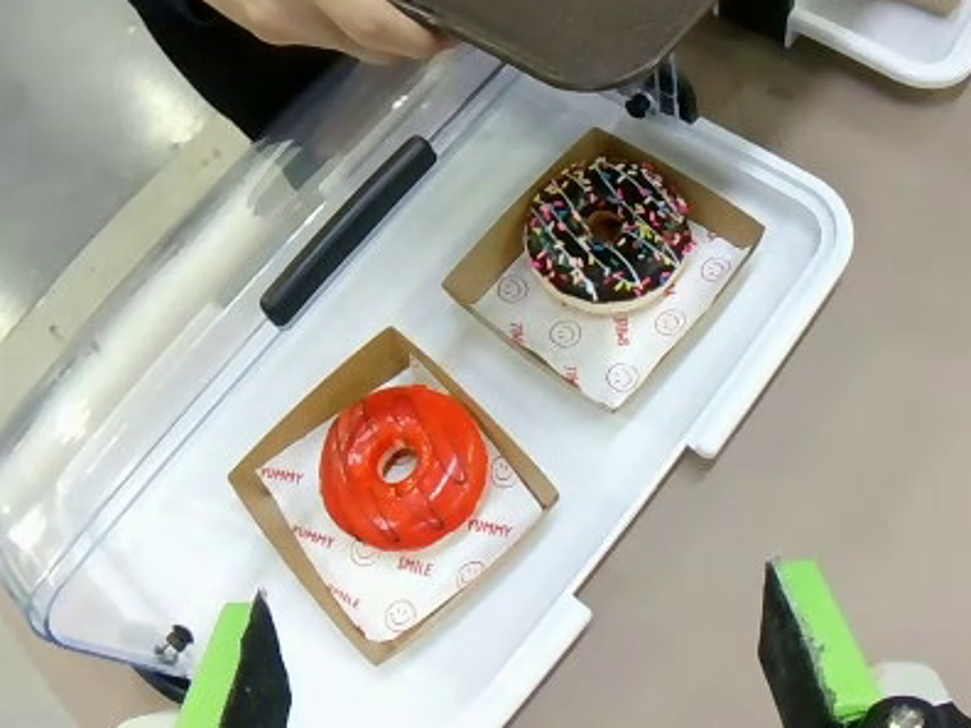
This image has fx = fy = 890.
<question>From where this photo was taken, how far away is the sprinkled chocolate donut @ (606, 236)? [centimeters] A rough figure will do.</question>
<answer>50 cm</answer>
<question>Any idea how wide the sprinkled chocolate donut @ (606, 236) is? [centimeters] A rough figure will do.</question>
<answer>9 cm</answer>
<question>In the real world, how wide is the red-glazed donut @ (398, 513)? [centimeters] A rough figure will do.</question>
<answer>9 cm</answer>
